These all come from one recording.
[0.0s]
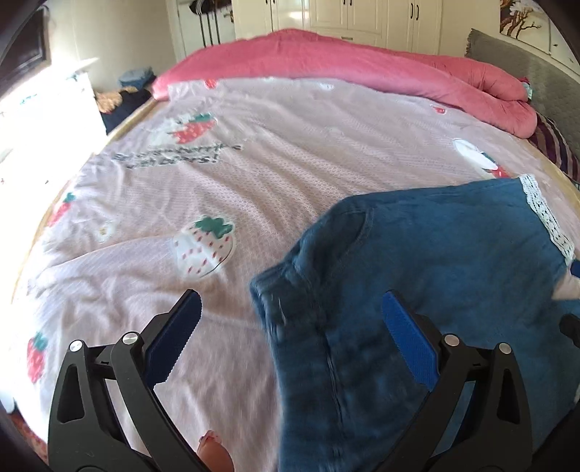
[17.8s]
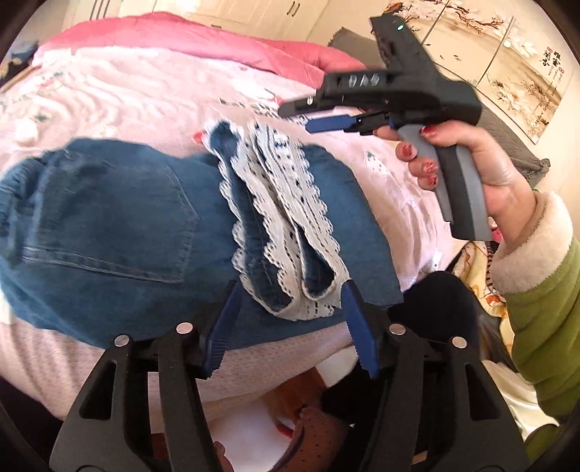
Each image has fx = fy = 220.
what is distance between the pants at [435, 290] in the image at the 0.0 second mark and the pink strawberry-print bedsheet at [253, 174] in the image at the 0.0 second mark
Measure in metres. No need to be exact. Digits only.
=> 0.23
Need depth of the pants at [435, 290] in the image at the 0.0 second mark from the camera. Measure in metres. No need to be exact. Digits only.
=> 0.15
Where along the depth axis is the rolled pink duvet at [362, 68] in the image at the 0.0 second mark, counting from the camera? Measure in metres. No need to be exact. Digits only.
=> 0.45
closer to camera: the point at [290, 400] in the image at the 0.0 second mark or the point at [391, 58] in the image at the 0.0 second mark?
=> point at [290, 400] in the image at the 0.0 second mark
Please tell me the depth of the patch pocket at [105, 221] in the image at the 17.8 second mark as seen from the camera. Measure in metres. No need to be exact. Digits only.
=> 0.10
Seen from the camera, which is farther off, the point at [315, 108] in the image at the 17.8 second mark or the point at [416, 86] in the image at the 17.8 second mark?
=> point at [315, 108] in the image at the 17.8 second mark
